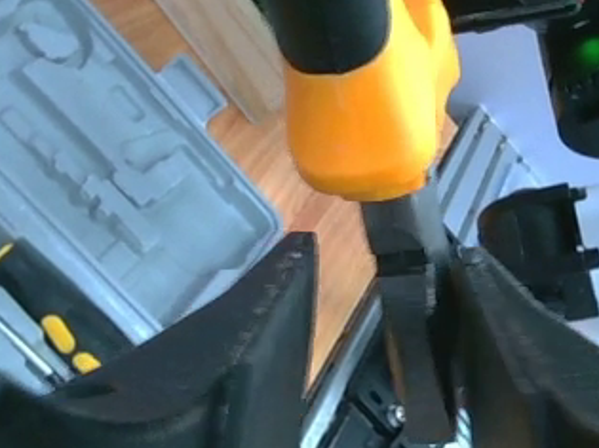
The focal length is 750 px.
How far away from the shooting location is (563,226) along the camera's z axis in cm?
44.6

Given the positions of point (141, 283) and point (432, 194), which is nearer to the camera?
point (432, 194)

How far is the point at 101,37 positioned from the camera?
439 mm

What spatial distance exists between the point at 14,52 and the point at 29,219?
10.7 cm

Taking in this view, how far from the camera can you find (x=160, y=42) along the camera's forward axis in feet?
1.623

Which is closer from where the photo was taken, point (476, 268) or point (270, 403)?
point (270, 403)

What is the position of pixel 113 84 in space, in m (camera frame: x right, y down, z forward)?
(-0.106, -0.081, 0.437)

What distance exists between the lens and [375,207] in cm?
11.1

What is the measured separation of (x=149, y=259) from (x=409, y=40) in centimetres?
32.6

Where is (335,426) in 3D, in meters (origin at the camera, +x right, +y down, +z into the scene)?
(0.023, 0.122, 0.460)

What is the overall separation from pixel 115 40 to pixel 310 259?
1.144ft

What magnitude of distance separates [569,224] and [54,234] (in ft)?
0.960

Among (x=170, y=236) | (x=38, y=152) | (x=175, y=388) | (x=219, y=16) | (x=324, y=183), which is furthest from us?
(x=219, y=16)

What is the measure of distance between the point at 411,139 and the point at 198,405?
1.91 inches

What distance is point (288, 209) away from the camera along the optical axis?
510 mm

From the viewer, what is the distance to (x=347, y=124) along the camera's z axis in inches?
3.89

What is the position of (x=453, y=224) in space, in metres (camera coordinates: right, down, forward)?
(0.135, 0.001, 0.641)

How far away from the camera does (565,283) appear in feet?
1.421

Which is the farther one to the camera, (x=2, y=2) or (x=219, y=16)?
(x=219, y=16)

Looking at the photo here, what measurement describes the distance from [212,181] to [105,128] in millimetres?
72

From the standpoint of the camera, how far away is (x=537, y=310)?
0.101 m

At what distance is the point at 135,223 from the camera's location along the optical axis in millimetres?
402

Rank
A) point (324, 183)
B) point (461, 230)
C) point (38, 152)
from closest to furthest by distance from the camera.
point (324, 183) → point (38, 152) → point (461, 230)
